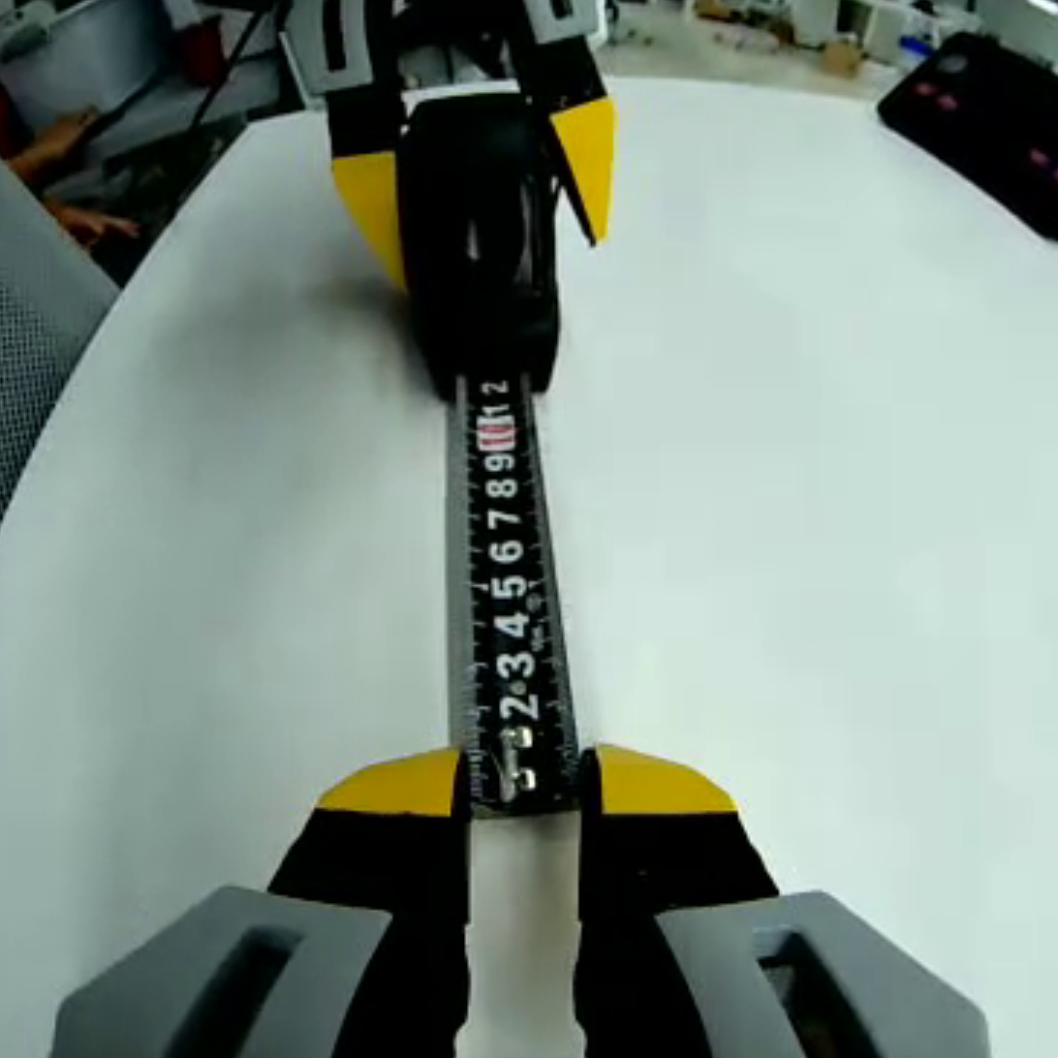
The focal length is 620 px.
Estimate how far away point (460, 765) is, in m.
0.10
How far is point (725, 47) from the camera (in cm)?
306.5
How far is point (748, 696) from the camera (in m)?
0.13
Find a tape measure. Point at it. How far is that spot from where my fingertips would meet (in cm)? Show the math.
Where the fingertips would meet: pixel (545, 727), depth ~ 12.5 cm
Tape measure: pixel (515, 731), depth ~ 12.0 cm
Forward = object depth - fingertip depth = 12.0 - 12.5 = -0.5 cm
Right of the fingertips ~ -0.6 cm
Down from the fingertips ~ -0.2 cm
Total distance = sqrt(forward**2 + right**2 + down**2) = sqrt((-0.5)**2 + (-0.6)**2 + (-0.2)**2) = 0.8 cm
